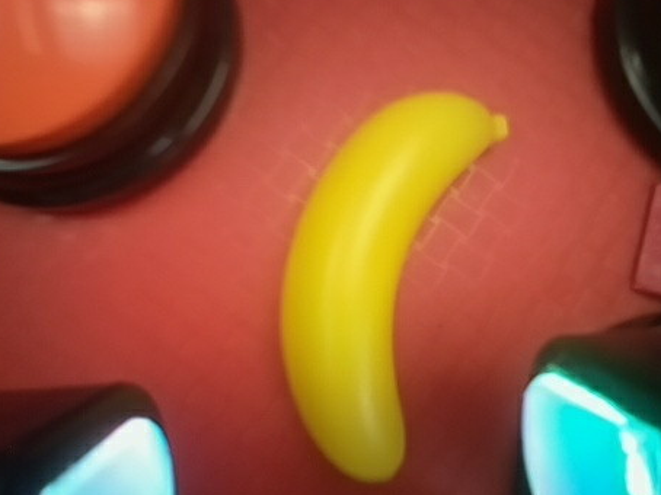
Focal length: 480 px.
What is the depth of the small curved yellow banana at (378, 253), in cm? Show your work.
Real size: about 8.0 cm
Edge pixels: (317, 445), (430, 94)
Apparent size = sqrt((430 - 317)^2 + (445 - 94)^2) = 369 px
Distance = focal length * real size / apparent size = 480 * 8.0 / 369 = 10.4 cm
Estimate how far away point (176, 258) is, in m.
0.12
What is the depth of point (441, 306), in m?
0.12
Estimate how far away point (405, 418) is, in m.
0.12
